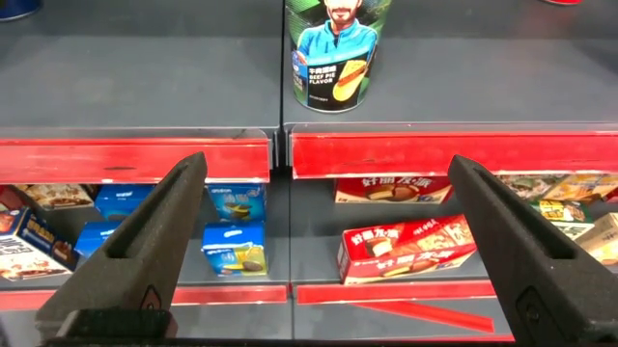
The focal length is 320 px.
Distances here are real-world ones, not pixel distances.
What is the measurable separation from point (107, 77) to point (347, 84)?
0.730 ft

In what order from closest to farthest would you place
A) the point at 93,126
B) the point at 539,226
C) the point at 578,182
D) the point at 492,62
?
the point at 539,226, the point at 93,126, the point at 492,62, the point at 578,182

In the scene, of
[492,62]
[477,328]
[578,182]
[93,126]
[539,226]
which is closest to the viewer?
[539,226]

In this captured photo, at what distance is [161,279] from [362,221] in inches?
22.19

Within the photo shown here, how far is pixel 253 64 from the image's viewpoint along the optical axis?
30.5 cm

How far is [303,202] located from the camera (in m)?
0.646

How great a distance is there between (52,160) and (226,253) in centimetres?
28.3

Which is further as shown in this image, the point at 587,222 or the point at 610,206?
the point at 610,206

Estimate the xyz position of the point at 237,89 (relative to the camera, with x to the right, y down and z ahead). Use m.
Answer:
(-0.063, -0.075, 0.285)

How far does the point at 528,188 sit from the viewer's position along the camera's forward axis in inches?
23.21

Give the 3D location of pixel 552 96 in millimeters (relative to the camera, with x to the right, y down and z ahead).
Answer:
(222, -68, 282)

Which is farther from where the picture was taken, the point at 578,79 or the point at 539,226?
the point at 578,79

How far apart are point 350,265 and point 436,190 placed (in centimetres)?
25.1

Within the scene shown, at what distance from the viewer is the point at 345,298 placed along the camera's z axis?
0.573 meters

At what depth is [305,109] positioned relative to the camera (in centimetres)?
26.9

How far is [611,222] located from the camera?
1.619 feet

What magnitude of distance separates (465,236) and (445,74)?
311 mm

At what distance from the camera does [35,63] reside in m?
0.305

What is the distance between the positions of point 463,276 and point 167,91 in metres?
0.558

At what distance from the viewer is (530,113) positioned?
269 mm

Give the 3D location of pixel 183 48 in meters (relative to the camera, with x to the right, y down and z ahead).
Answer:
(-0.124, -0.126, 0.318)

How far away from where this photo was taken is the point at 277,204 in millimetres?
642

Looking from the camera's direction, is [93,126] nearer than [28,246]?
Yes
